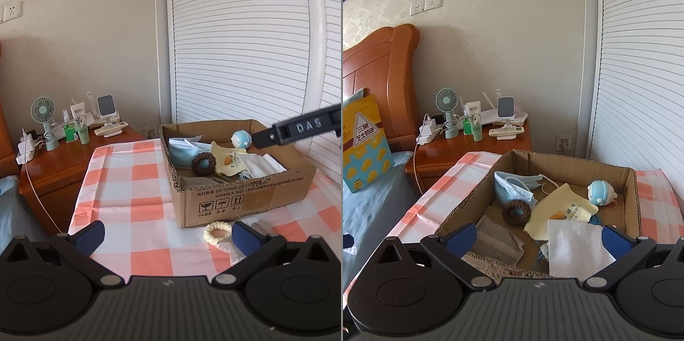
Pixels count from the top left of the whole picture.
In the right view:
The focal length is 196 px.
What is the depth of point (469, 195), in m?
0.29
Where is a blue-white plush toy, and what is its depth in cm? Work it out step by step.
Pixel: (600, 192)
Endpoints: (591, 182), (609, 204)
Apparent span = √((609 - 591)² + (204 - 182)²) = 28 px
True span ≈ 5.0 cm
Distance from the camera = focal length · true span / apparent span = 196 · 5.0 / 28 = 35.0 cm
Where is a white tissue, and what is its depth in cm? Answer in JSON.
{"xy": [577, 249], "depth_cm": 25.1}
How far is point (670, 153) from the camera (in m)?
0.42
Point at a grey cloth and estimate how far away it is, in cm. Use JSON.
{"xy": [496, 241], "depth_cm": 27.2}
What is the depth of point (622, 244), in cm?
9.9
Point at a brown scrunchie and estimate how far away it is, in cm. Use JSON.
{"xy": [516, 212], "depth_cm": 31.4}
